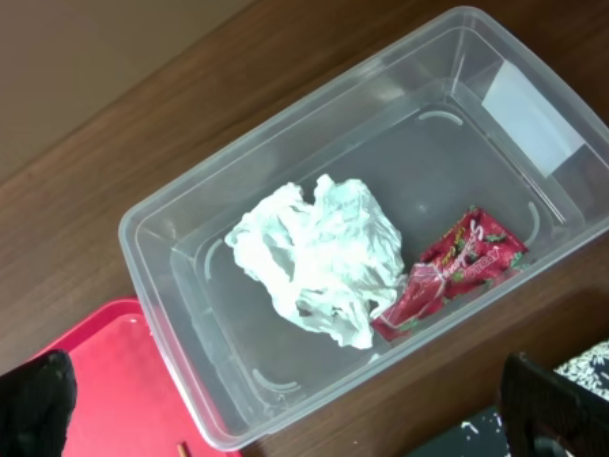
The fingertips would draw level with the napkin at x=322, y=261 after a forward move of 24 cm.
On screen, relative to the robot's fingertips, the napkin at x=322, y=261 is higher.
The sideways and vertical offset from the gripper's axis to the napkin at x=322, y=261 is 3 cm to the right and 11 cm down.
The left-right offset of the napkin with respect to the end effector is 3 cm to the right.
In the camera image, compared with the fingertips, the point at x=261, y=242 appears higher.
